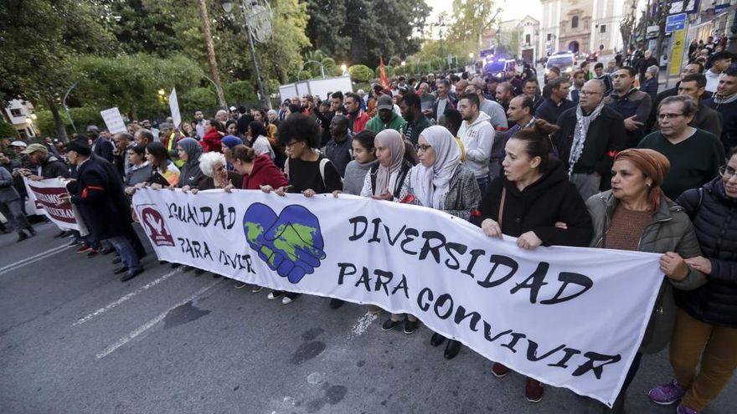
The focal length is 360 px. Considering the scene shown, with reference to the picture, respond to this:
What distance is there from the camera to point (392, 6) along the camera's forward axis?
3744 cm

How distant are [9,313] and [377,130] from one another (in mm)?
5561

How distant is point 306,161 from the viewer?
12.0 ft

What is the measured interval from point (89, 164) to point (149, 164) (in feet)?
2.22

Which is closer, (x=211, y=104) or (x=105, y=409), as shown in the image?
(x=105, y=409)

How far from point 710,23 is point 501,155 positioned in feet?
96.9

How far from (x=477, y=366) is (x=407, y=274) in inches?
34.2

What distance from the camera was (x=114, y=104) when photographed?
18.5 meters

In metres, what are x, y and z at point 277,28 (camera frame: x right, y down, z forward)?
(-6.58, -12.98, 25.72)

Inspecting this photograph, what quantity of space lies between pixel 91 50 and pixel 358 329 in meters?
21.9

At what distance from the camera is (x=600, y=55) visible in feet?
201

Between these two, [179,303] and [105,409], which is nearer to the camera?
[105,409]

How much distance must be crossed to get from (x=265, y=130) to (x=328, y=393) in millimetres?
5317

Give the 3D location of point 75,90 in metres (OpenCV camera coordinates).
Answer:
(-13.60, -5.41, 16.50)

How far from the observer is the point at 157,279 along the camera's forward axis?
493 cm

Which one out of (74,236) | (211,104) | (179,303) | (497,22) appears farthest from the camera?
(497,22)

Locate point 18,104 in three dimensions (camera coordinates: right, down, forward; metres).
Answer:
(-37.71, -11.11, 38.31)

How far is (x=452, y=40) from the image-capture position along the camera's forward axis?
57.7 m

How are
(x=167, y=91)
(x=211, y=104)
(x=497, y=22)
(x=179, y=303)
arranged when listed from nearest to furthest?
(x=179, y=303), (x=167, y=91), (x=211, y=104), (x=497, y=22)

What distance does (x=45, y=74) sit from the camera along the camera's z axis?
1353 centimetres

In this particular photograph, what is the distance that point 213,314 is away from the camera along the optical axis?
3.90 m

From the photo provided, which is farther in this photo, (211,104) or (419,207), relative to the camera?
(211,104)

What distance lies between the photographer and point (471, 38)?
189 feet
